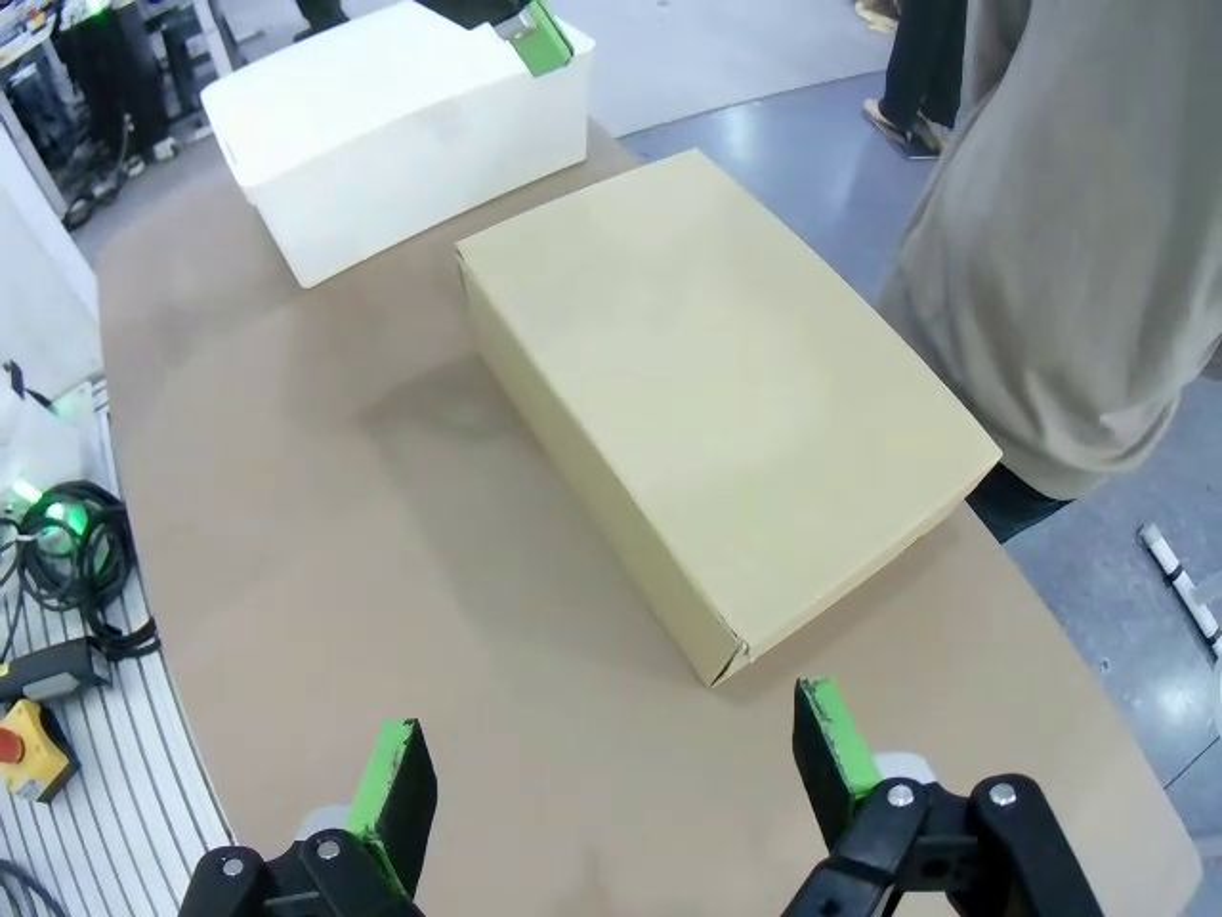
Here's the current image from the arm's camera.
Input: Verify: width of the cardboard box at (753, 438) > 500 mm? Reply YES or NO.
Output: NO
